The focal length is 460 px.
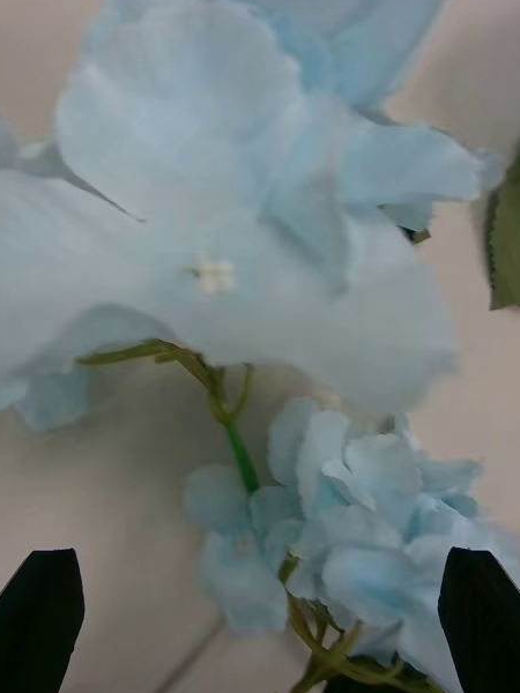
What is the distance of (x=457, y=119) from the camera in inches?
8.63

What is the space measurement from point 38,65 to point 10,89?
0.014 m

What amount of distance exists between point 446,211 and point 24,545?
23.2cm

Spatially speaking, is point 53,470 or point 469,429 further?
point 469,429

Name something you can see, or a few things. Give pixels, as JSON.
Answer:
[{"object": "blue flowers", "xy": [254, 235]}]

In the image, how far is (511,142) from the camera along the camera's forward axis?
0.755ft

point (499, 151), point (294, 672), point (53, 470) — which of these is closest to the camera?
point (53, 470)

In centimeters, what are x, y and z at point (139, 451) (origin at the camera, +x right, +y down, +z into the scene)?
(-4.7, 4.1, 17.9)

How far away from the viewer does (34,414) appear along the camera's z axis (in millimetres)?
166

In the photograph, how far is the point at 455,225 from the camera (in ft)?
0.725

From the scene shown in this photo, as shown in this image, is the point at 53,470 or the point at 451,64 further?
the point at 451,64

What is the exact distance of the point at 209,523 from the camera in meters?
0.187

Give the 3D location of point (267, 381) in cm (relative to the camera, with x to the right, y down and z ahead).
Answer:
(0.3, 1.5, 19.4)

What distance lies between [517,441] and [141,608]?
20.0cm

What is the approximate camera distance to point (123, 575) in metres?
0.179

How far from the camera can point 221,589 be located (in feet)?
0.613

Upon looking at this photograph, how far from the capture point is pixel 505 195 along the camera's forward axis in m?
0.217

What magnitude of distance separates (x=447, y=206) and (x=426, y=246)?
0.024 meters
